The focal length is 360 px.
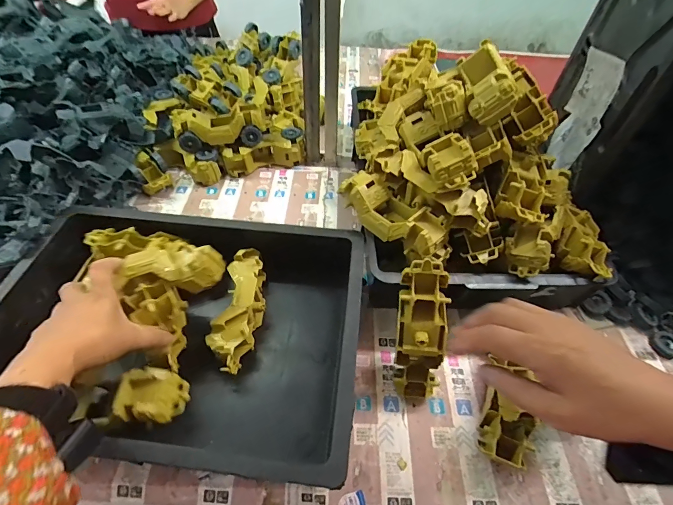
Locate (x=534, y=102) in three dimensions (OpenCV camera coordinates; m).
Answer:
(0.254, -0.193, 0.464)

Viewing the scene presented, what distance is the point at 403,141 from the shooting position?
528mm

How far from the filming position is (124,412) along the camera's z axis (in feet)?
1.241

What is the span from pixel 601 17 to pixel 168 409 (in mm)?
902

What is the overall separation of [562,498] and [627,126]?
1.573 feet

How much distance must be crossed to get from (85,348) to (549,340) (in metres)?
0.382

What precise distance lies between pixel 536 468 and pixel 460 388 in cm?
11.5

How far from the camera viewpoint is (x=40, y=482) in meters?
0.226

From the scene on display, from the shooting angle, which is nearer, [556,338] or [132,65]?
[556,338]

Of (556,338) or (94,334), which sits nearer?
(556,338)

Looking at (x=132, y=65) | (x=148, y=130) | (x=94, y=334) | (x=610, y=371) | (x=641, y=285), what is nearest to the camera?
(x=610, y=371)

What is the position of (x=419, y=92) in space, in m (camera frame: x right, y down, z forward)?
(0.124, -0.240, 0.539)

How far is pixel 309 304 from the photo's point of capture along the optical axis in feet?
1.824

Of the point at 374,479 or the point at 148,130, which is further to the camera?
the point at 148,130

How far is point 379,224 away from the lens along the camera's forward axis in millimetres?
485

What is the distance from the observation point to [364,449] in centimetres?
42.7

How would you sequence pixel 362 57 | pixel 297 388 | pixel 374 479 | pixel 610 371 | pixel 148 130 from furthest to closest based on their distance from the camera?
pixel 362 57
pixel 148 130
pixel 297 388
pixel 374 479
pixel 610 371

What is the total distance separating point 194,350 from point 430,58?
60.2cm

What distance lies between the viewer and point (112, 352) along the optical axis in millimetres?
343

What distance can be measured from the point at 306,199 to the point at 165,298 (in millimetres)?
340

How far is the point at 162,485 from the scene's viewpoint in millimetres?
401

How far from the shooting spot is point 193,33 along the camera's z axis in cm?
104.8

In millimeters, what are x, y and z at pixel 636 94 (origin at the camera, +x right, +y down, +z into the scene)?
(397, -209, 478)
